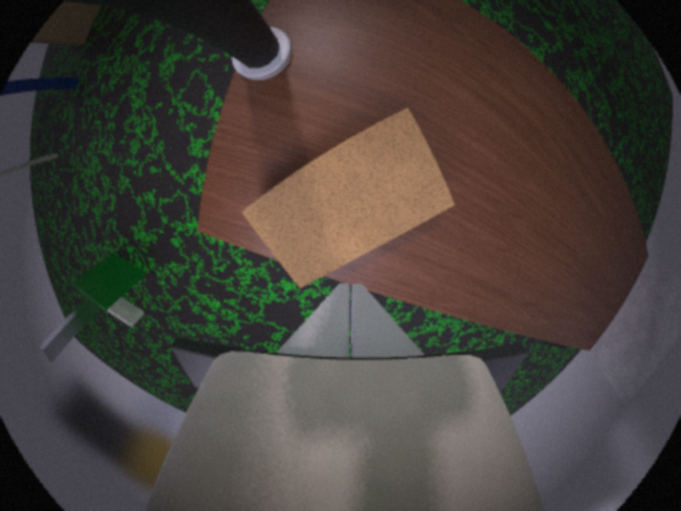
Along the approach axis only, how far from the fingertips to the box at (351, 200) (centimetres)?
18.2 cm
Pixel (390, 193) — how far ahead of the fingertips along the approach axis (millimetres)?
182 mm
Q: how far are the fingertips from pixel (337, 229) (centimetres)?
18.5 cm
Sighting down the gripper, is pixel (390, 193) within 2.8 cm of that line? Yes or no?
no
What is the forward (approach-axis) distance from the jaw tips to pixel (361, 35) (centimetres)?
25.1 cm
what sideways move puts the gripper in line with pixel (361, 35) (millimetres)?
16 mm to the right
